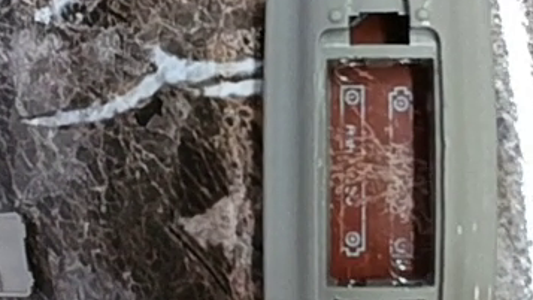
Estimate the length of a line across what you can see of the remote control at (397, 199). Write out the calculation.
Actual span: about 4.7 cm
Edge pixels: (265, 199), (494, 199)
Span in the image = 494 - 265 = 229 px
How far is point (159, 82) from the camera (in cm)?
12.5
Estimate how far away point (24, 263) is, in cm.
11.9
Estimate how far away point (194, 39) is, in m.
0.126
